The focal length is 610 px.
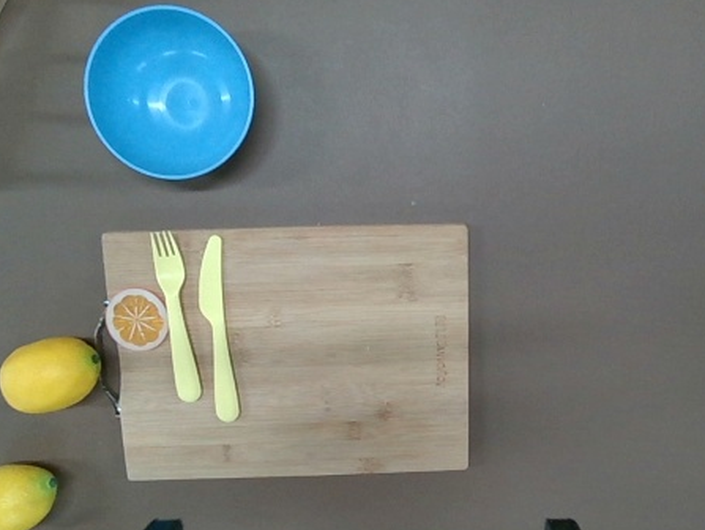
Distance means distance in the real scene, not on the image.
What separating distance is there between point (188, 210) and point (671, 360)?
1.582 feet

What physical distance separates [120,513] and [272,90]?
43.3cm

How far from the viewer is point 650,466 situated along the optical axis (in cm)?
58.1

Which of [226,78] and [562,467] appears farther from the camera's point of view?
[562,467]

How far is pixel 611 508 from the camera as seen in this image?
58.7cm

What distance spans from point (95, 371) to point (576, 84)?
0.51m

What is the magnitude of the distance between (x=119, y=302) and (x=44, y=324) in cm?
8.2

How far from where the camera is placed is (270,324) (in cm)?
56.9

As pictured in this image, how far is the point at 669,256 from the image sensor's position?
560mm

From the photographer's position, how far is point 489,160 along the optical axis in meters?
0.56

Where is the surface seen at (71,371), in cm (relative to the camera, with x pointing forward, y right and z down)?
(54.9, -24.4, 9.4)

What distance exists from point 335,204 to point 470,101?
154 millimetres

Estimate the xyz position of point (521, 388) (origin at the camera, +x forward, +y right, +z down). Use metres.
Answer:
(0.579, 0.165, 0.121)

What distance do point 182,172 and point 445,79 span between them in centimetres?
24.4

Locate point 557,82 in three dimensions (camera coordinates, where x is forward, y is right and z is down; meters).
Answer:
(0.549, 0.186, -0.165)

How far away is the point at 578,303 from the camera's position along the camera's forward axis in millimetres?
568

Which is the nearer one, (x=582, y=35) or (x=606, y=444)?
(x=582, y=35)

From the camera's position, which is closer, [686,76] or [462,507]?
[686,76]

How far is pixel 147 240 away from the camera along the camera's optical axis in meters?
0.56

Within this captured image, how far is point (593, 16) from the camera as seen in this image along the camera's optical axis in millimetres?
542

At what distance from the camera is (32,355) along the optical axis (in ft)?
1.79
